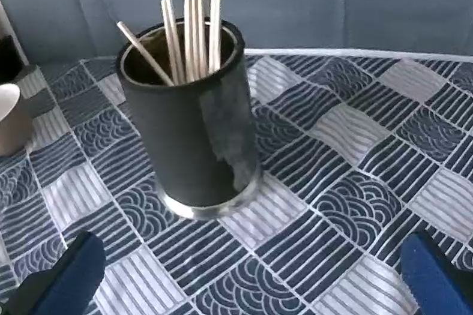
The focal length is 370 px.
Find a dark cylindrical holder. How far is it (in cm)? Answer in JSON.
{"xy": [197, 134], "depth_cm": 29.0}
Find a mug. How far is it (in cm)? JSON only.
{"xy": [7, 125], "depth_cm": 42.1}
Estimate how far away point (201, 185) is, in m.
0.337
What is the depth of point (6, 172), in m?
0.431
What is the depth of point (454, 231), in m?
0.319
